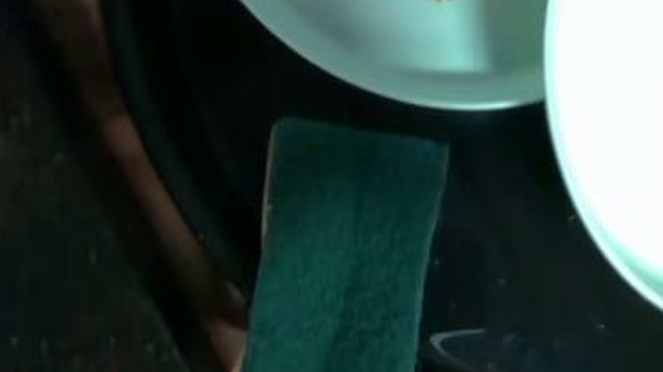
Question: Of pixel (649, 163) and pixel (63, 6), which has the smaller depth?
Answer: Pixel (649, 163).

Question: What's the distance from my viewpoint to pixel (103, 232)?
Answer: Somewhere near 0.217 metres.

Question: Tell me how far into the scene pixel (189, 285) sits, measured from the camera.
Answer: 0.215 metres from the camera.

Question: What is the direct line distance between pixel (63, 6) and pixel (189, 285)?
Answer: Straight line: 0.105 metres.

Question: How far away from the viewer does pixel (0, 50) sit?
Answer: About 0.220 metres from the camera.

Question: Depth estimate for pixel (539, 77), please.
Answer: Looks like 0.197 metres.

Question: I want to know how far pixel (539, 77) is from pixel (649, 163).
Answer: Somewhere around 0.047 metres.

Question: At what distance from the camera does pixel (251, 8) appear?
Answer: About 0.192 metres.

